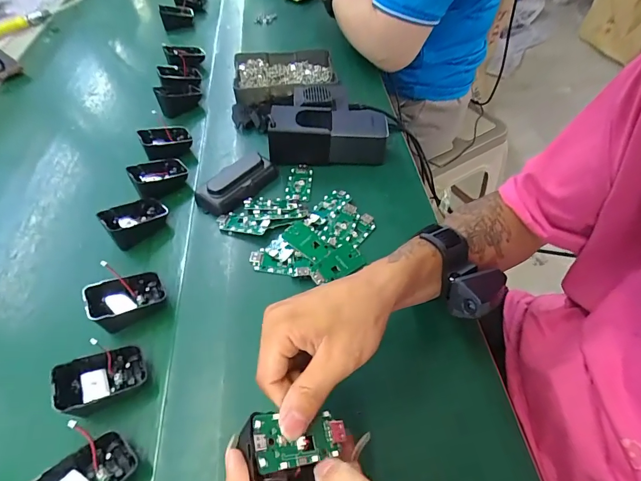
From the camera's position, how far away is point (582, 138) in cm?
31.1

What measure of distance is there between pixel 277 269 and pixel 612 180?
0.307 meters

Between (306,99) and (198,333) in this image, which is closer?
(198,333)

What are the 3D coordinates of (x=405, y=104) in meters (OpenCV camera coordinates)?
(0.170, -0.273, 0.761)

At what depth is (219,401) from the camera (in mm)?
328

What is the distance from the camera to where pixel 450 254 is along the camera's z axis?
324mm

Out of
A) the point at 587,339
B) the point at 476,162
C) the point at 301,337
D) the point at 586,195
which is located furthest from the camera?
the point at 476,162

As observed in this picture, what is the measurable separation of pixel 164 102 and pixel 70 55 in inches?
22.06

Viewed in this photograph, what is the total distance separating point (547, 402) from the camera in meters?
0.377

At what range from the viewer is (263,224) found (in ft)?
1.438

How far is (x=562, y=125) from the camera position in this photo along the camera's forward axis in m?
1.813

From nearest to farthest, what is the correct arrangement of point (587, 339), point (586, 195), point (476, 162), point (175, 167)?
1. point (586, 195)
2. point (587, 339)
3. point (175, 167)
4. point (476, 162)

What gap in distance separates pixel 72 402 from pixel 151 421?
6.5cm

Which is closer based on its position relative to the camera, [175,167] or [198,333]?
[198,333]

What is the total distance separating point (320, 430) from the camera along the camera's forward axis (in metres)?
0.255

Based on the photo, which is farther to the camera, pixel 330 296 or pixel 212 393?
pixel 212 393

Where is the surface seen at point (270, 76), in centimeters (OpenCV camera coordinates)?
(-8.5, -27.7, 63.9)

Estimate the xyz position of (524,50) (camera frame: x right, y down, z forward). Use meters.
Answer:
(1.147, -1.070, 2.133)

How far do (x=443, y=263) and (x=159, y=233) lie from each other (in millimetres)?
337

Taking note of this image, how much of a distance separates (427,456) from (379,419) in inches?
1.90

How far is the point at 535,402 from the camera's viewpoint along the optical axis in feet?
1.277

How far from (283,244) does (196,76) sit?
0.418m

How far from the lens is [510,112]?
1.722 metres
